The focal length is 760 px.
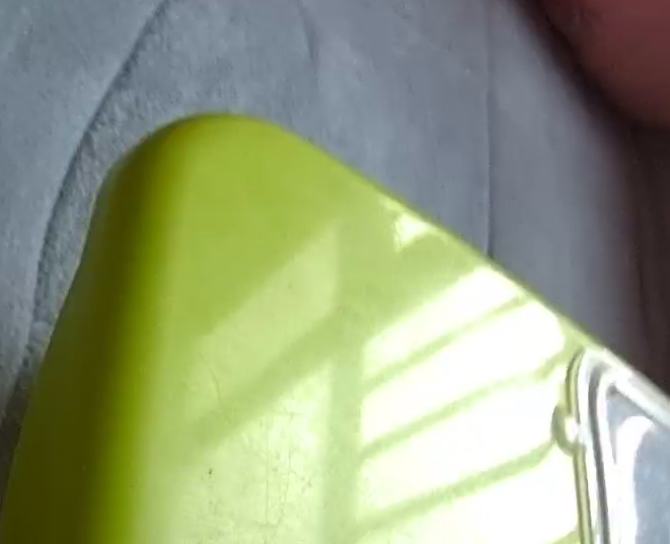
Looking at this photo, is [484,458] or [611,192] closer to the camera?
[484,458]

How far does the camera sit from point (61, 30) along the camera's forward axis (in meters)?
0.31

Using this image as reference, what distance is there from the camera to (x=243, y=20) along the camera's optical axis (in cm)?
41.2

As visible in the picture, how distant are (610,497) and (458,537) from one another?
2.88 inches

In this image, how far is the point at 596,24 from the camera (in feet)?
2.44

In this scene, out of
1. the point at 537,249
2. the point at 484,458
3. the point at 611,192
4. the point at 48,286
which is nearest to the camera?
the point at 484,458

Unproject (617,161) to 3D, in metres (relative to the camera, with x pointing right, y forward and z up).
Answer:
(0.313, 0.797, 0.130)

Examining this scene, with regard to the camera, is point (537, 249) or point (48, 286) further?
point (537, 249)

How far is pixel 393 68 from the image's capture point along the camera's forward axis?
0.52 metres

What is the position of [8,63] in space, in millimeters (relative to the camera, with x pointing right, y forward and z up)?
(-127, 279, 89)

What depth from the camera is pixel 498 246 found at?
522mm

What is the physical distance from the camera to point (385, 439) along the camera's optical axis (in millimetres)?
134

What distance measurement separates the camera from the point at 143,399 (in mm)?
103

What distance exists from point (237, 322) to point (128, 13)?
27.6 centimetres

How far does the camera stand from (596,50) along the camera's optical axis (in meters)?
0.77

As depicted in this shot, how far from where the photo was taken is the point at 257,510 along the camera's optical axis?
4.35 inches

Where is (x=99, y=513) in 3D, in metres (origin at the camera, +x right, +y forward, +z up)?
(-0.032, 0.097, -0.033)

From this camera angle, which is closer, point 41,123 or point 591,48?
point 41,123

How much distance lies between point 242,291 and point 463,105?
488 mm

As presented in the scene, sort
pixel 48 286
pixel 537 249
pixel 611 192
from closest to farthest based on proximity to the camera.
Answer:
1. pixel 48 286
2. pixel 537 249
3. pixel 611 192

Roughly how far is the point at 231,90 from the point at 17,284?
0.17 m

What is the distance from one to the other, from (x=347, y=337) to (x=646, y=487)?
136 mm
